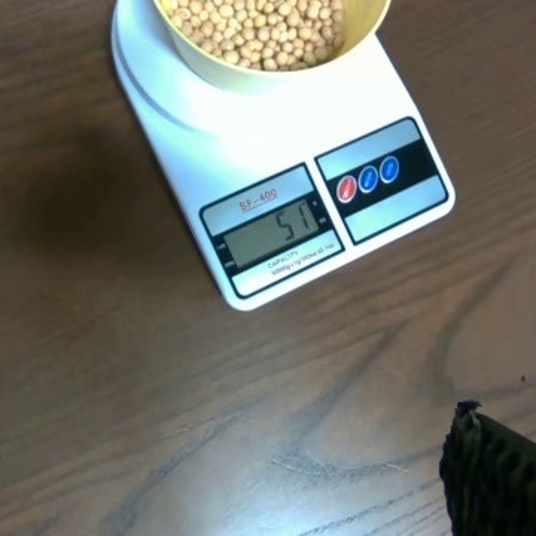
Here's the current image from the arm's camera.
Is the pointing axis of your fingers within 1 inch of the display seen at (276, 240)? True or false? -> false
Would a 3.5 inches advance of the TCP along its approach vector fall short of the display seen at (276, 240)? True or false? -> true
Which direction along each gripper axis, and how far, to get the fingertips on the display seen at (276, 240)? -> 1.2 inches right, 1.3 inches down, 7.0 inches forward
